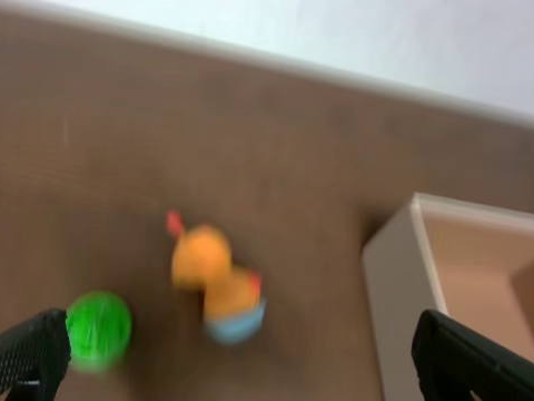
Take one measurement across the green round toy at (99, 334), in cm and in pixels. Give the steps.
Real size ≈ 6.2 cm
Opposite edges: (94, 292), (105, 370)
Apparent size = √((105 − 94)² + (370 − 292)²) = 79 px
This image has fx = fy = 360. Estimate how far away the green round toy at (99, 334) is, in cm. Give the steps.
Depth = focal length × real size / apparent size = 360 × 6.2 / 79 = 28.3 cm
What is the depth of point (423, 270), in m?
0.284
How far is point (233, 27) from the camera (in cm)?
56.3
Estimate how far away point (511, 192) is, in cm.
51.9
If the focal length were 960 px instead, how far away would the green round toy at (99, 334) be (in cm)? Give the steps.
Depth = focal length × real size / apparent size = 960 × 6.2 / 79 = 75.3 cm
